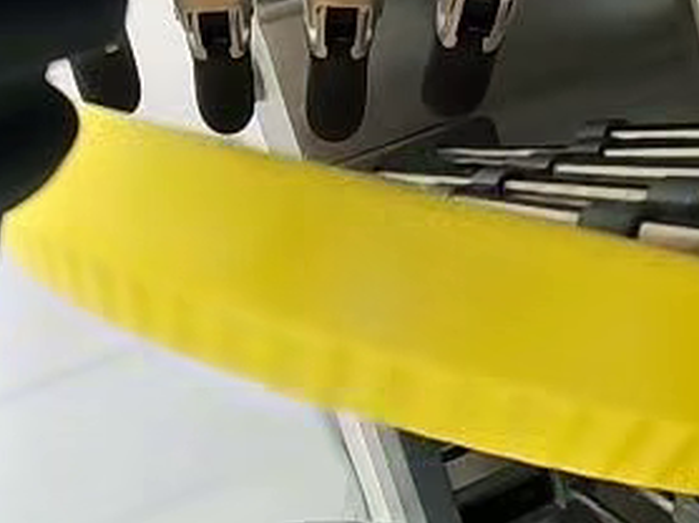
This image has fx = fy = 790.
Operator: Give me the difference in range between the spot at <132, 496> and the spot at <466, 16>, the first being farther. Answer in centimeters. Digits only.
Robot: 37.6
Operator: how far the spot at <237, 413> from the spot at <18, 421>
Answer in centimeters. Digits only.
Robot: 14.7
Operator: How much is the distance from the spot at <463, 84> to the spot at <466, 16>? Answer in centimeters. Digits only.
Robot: 2.2
